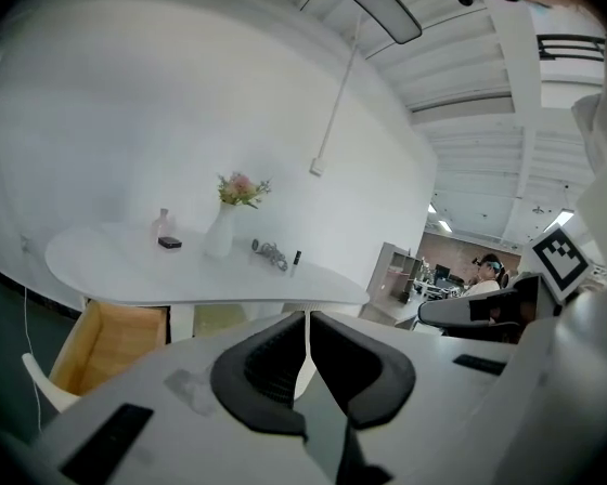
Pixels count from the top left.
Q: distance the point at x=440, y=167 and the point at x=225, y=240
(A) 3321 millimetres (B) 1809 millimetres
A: A
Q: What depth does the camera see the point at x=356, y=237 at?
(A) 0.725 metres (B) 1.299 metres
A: B
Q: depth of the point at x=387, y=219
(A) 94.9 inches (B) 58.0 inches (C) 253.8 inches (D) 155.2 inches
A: B
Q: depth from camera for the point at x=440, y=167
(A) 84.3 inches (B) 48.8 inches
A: A
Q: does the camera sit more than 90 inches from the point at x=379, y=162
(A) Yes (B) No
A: B
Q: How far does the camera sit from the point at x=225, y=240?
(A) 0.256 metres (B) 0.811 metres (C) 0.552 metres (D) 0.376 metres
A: C
